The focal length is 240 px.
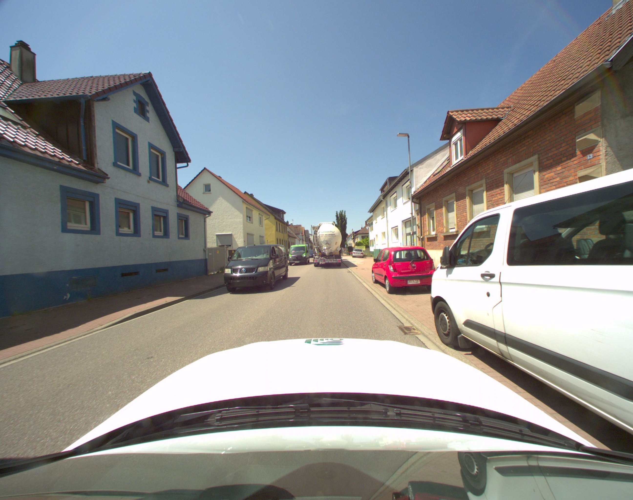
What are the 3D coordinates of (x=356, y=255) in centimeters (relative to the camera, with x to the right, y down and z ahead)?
(561, 111, 3736)

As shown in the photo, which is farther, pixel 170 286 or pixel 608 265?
pixel 170 286

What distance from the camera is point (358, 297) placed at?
7524 mm

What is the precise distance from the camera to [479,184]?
8.69 meters

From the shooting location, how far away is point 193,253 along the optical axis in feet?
48.5

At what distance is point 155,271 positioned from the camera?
11.4 metres

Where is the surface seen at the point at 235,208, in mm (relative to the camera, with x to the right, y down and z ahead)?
(-8613, -4005, 23854)

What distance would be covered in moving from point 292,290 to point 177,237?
8267 millimetres

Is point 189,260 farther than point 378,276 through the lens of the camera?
Yes

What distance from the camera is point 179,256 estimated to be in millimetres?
13297

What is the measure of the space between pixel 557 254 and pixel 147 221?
44.6 feet

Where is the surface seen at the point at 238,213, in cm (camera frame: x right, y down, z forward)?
(-827, -353, 2385)

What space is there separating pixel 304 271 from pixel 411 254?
419 inches

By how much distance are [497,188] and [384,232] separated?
18751 mm

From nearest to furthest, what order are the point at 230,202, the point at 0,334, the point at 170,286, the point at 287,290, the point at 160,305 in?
the point at 0,334 < the point at 160,305 < the point at 287,290 < the point at 170,286 < the point at 230,202

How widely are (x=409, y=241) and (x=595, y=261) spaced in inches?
631

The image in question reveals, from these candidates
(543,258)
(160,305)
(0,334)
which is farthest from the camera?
(160,305)

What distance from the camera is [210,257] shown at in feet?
56.8

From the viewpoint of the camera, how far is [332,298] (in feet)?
24.4

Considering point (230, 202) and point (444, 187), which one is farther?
point (230, 202)

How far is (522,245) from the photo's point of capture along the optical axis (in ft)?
7.82

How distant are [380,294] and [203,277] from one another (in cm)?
1179

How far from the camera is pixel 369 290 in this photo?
8856 millimetres
